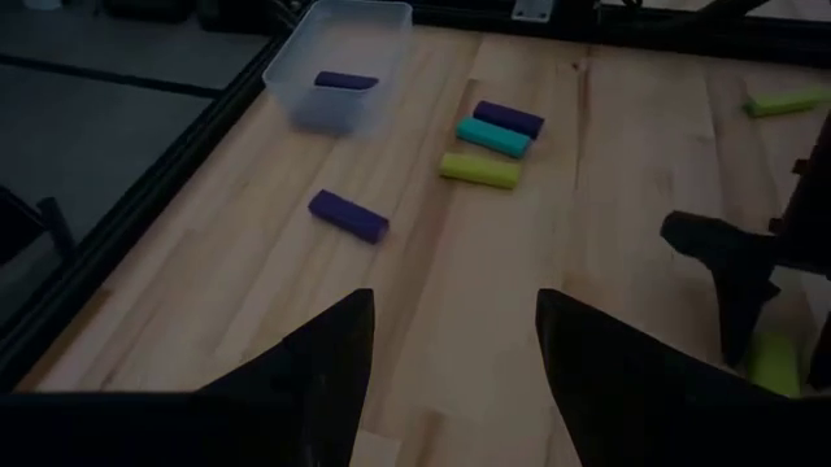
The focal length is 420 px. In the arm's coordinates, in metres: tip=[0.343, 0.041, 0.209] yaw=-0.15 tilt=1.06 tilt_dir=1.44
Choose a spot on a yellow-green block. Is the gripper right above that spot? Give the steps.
Yellow-green block: pixel (474, 169)
Where the gripper would land: below the picture
Gap right in the picture ≈ 0.039 m
Gap up in the picture ≈ 0.264 m
Picture right, in the arm's axes = (cos(yaw), sin(yaw)) = (cos(-0.15), sin(-0.15)) = (0.989, -0.149)
Picture up, in the arm's axes = (-sin(yaw), cos(yaw)) = (0.149, 0.989)
Move = gap right · picture right + gap up · picture up = 0.039 · (0.989, -0.149) + 0.264 · (0.149, 0.989) = (0.078, 0.255) m
New position = tip + move = (0.343, 0.041) + (0.078, 0.255) = (0.421, 0.296) m
Length of the move = √(0.078² + 0.255²) = 0.267 m
Lined up (within 0.02 m)? 0.267 ≥ 0.02, so no
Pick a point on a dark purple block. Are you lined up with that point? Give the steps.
Dark purple block: pixel (353, 218)
Where the gripper would land: below the picture
Gap right in the picture ≈ -0.074 m
Gap up in the picture ≈ 0.204 m
Picture right, in the arm's axes = (cos(yaw), sin(yaw)) = (cos(-0.15), sin(-0.15)) = (0.989, -0.149)
Picture up, in the arm's axes = (-sin(yaw), cos(yaw)) = (0.149, 0.989)
Move = gap right · picture right + gap up · picture up = -0.074 · (0.989, -0.149) + 0.204 · (0.149, 0.989) = (-0.043, 0.213) m
New position = tip + move = (0.343, 0.041) + (-0.043, 0.213) = (0.300, 0.254) m
Length of the move = √((-0.043)² + 0.213²) = 0.217 m
Lined up (within 0.02 m)? 0.217 ≥ 0.02, so no
